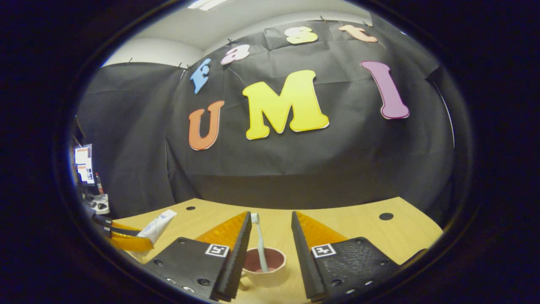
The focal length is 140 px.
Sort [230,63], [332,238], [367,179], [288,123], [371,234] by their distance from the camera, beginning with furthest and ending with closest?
[230,63] → [288,123] → [367,179] → [371,234] → [332,238]

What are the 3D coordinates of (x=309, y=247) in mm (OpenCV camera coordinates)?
(28, 75, 74)

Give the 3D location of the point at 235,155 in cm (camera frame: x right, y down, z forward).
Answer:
(-16.7, -0.1, 60.5)

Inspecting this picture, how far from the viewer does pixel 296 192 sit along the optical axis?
1.624 feet

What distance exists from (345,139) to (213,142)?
2.046 feet

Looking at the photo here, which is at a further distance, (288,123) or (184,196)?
(184,196)

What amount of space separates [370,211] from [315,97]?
21.06 inches

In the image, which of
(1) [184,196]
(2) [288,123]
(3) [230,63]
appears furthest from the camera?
(1) [184,196]

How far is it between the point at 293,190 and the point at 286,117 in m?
0.330

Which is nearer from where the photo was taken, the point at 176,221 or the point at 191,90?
the point at 176,221

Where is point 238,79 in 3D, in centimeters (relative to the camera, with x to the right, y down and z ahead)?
(-18.4, -48.5, 63.2)

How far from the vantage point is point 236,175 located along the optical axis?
1.899 ft

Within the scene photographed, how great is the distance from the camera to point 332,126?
0.452m

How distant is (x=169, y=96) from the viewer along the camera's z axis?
0.820 meters

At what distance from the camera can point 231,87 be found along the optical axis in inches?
25.74

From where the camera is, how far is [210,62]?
0.743 metres

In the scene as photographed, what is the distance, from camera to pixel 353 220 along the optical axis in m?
0.328

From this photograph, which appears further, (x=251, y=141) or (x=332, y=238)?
(x=251, y=141)

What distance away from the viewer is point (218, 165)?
63.3cm

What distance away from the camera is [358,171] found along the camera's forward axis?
411 mm

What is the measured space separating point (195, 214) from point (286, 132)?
22.48 inches

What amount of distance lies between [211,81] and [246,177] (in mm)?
753

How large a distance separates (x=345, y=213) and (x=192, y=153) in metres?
0.865
